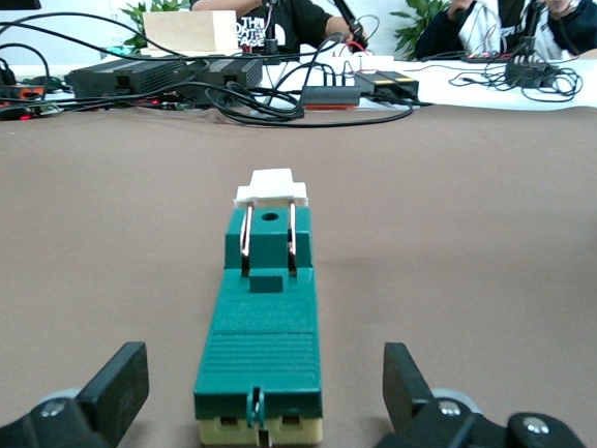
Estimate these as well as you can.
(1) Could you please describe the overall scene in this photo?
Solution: A green and cream device with metal prongs and a white piece at its far end lies on a brown surface, between two dark gripper fingers. Behind it is a white table with tangled black cables and several electronic boxes. People and some green plants are partly visible in the background.
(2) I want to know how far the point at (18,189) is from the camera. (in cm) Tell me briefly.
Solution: In camera coordinates, the point at (18,189) has a depth of 36.0 centimetres.
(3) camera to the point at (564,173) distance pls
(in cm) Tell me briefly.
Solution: From the viewpoint of this photo, the point at (564,173) is 37.4 centimetres away.
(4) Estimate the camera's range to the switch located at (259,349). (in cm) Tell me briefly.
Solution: In this image, the depth of the switch located at (259,349) is roughly 14.9 centimetres.
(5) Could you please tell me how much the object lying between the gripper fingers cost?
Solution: I can't tell from the photo.
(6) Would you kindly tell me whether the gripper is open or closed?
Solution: It is open.
